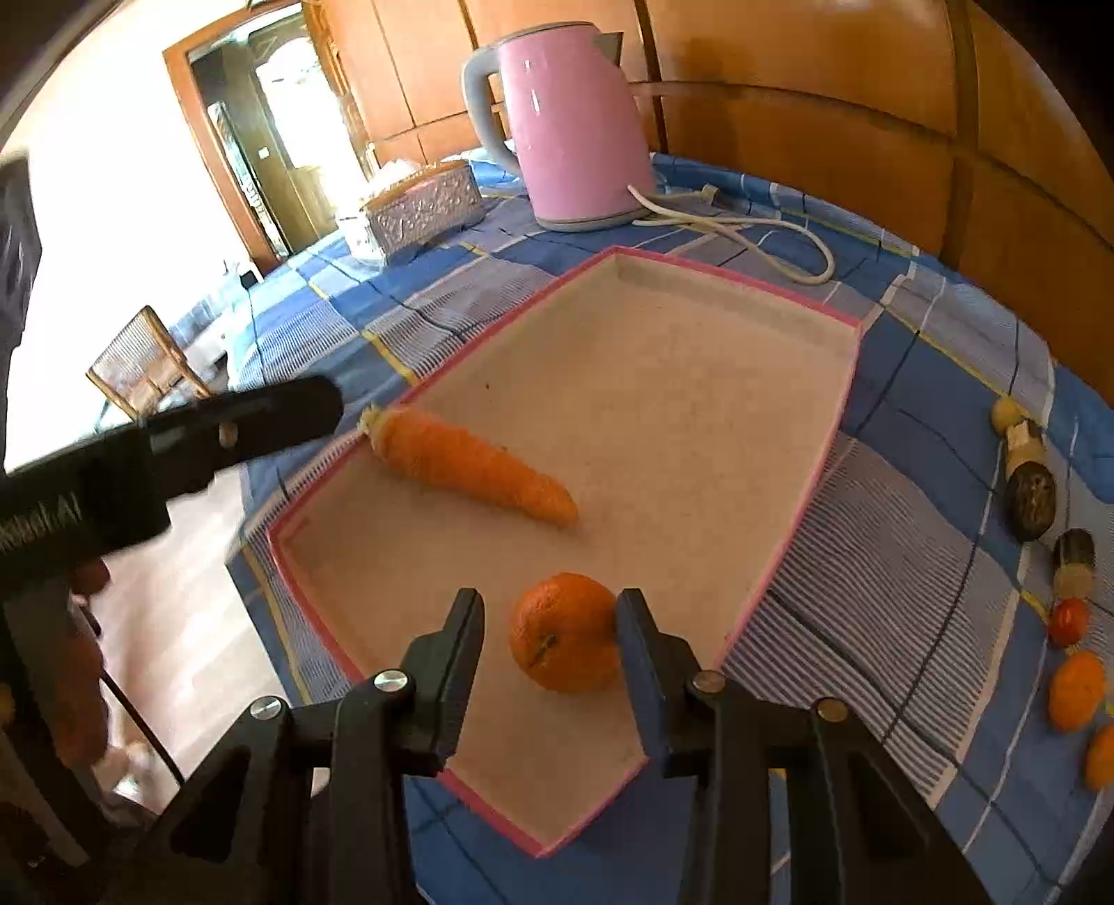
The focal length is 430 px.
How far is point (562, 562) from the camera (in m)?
0.175
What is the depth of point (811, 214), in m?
0.336
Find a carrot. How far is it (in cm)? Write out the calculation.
Pixel: (423, 447)
Opposite edges: (460, 491), (480, 438)
Apparent span = √((480 − 460)² + (491 − 438)²) = 57 px
Physical span ≈ 2.5 cm
Distance from the camera = focal length × physical span / apparent span = 430 × 2.5 / 57 = 18.9 cm
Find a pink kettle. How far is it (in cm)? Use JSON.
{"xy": [582, 149], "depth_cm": 32.4}
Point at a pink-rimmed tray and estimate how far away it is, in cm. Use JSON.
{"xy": [682, 394], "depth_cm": 21.9}
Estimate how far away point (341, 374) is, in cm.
30.9
